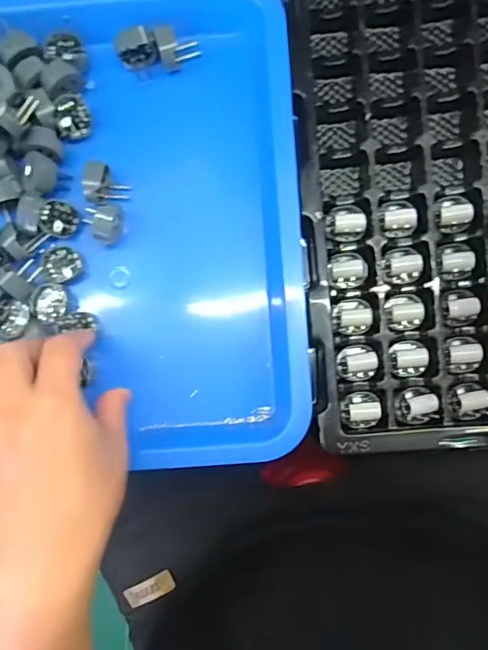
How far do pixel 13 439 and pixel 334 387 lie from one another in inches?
7.90

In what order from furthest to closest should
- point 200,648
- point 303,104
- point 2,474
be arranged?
point 303,104 > point 200,648 > point 2,474

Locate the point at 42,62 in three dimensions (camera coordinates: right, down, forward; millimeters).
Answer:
(-141, -182, 373)

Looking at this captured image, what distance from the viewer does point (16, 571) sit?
26.2cm

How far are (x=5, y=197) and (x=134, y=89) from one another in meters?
0.12

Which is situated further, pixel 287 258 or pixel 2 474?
pixel 287 258

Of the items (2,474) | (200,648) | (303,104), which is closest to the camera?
(2,474)

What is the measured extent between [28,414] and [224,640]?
0.636 feet

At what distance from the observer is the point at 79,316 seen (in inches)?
14.49

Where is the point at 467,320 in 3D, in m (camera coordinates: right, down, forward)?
(0.155, -0.001, 0.353)

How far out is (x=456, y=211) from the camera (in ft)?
1.18

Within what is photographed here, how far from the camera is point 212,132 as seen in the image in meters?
0.40

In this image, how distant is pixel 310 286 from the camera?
1.147ft

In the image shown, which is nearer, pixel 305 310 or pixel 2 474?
pixel 2 474

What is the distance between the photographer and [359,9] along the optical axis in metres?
0.36

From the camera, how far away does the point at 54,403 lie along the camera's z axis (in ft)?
0.93

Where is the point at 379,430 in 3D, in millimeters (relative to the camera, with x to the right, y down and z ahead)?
(94, 75, 348)

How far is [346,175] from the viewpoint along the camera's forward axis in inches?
15.18

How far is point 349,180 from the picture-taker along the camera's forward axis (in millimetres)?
384

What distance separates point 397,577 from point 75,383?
30.8 cm

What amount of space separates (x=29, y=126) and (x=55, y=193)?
0.04 meters

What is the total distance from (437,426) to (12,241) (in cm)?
32.0

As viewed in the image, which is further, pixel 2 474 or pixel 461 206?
pixel 461 206
